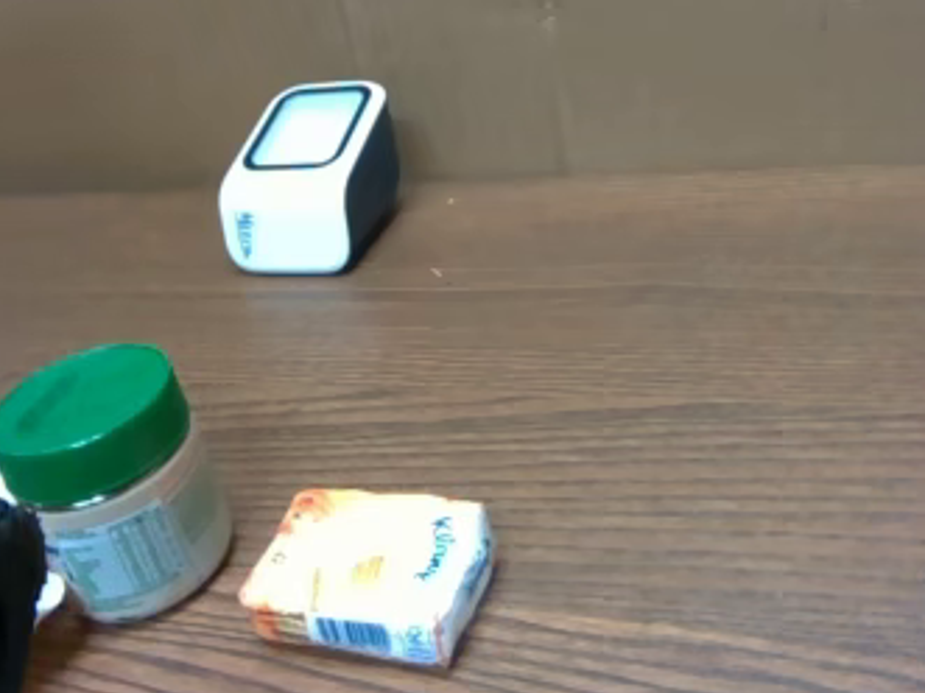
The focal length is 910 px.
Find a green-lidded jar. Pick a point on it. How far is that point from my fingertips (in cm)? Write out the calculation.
Where the fingertips would meet: at (504, 550), depth ≈ 9.5 cm
Green-lidded jar: at (96, 442), depth ≈ 30.4 cm
Ahead = object depth − fingertip depth = 30.4 − 9.5 = 20.9 cm
Right of the fingertips ≈ -13.8 cm
Down from the fingertips ≈ 4.1 cm
Straight-line distance = √(ahead² + right² + down²) = √(20.9² + (-13.8)² + 4.1²) = 25.4 cm
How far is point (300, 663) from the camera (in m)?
0.31
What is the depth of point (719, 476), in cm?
36.1
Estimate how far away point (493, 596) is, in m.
0.32
